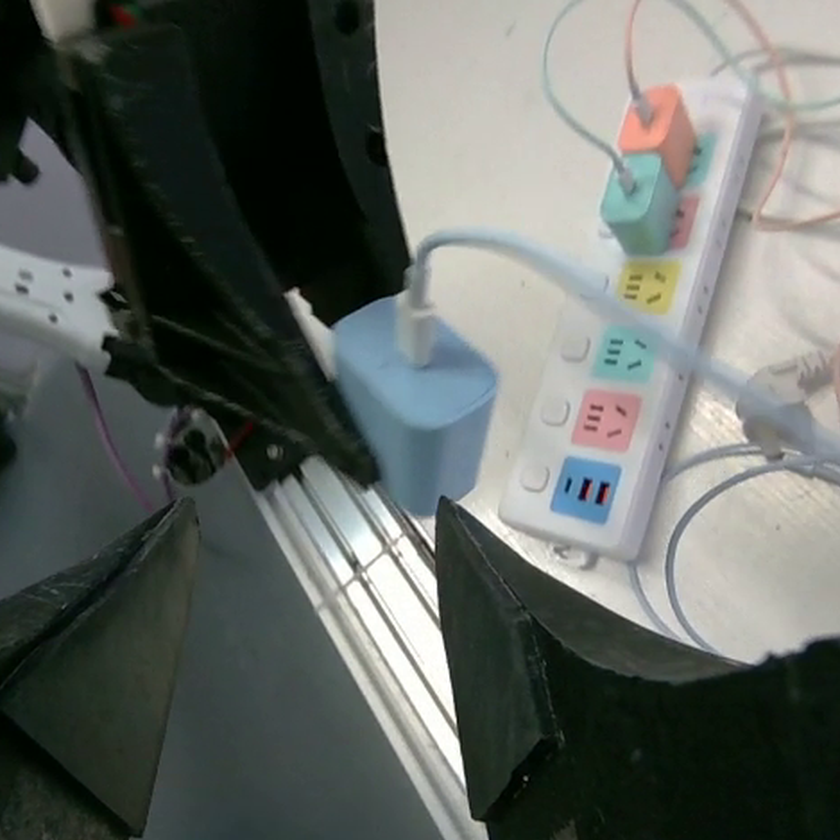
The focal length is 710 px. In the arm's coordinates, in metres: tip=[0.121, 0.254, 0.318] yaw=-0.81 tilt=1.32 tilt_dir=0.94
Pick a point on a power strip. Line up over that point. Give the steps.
Power strip: pixel (584, 482)
Where the gripper would land: (657, 635)
Offset right in the picture ≈ -0.020 m
Offset up in the picture ≈ 0.082 m
Picture right, in the arm's axes = (cos(yaw), sin(yaw)) = (cos(-0.81), sin(-0.81)) = (0.689, -0.724)
Picture up, in the arm's axes = (-sin(yaw), cos(yaw)) = (0.724, 0.689)
Move = offset right * picture right + offset up * picture up = -0.020 * (0.689, -0.724) + 0.082 * (0.724, 0.689) = (0.046, 0.071) m
Target = tip + move = (0.121, 0.254) + (0.046, 0.071) = (0.167, 0.325) m
Distance to move = sqrt(0.046^2 + 0.071^2) = 0.085 m
Lined up to begin with (within 0.02 m)? 0.085 >= 0.02, so no
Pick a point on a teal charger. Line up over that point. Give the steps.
Teal charger: pixel (421, 416)
Where the gripper would land: (657, 635)
Offset right in the picture ≈ 0.016 m, after correcting for the viewing angle (in raw pixels, the point is left of the landing spot)
Offset up in the picture ≈ 0.025 m
Picture right, in the arm's axes = (cos(yaw), sin(yaw)) = (cos(-0.81), sin(-0.81)) = (0.689, -0.724)
Picture up, in the arm's axes = (-sin(yaw), cos(yaw)) = (0.724, 0.689)
Move = offset right * picture right + offset up * picture up = 0.016 * (0.689, -0.724) + 0.025 * (0.724, 0.689) = (0.029, 0.006) m
Target = tip + move = (0.121, 0.254) + (0.029, 0.006) = (0.150, 0.260) m
Distance to move = sqrt(0.029^2 + 0.006^2) = 0.030 m
Lined up to begin with (within 0.02 m)? 0.030 >= 0.02, so no
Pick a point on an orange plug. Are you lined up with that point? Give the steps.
Orange plug: pixel (668, 135)
Where the gripper would land: (657, 635)
Offset right in the picture ≈ 0.064 m
Offset up in the picture ≈ 0.260 m
Picture right, in the arm's axes = (cos(yaw), sin(yaw)) = (cos(-0.81), sin(-0.81)) = (0.689, -0.724)
Picture up, in the arm's axes = (-sin(yaw), cos(yaw)) = (0.724, 0.689)
Move = offset right * picture right + offset up * picture up = 0.064 * (0.689, -0.724) + 0.260 * (0.724, 0.689) = (0.232, 0.133) m
Target = tip + move = (0.121, 0.254) + (0.232, 0.133) = (0.353, 0.387) m
Distance to move = sqrt(0.232^2 + 0.133^2) = 0.267 m
Lined up (within 0.02 m)? 0.267 >= 0.02, so no
